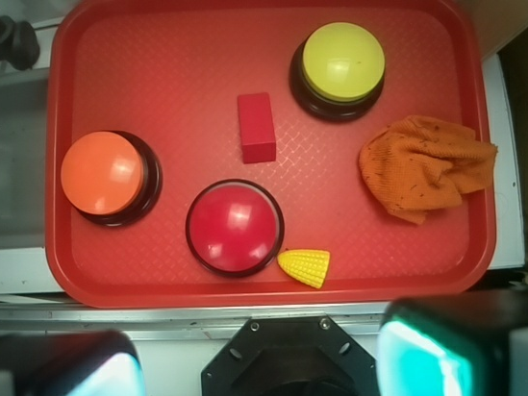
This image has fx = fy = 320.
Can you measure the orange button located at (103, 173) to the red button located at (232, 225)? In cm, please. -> Approximately 11.5 cm.
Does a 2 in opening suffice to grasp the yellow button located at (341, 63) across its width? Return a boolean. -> false
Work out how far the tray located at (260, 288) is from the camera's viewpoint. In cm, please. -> Its depth is about 28.3 cm.
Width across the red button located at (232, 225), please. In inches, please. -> Somewhere near 3.2 in.
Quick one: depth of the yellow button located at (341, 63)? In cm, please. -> Roughly 26.3 cm.
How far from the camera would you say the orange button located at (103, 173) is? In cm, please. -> Estimated at 25.7 cm.
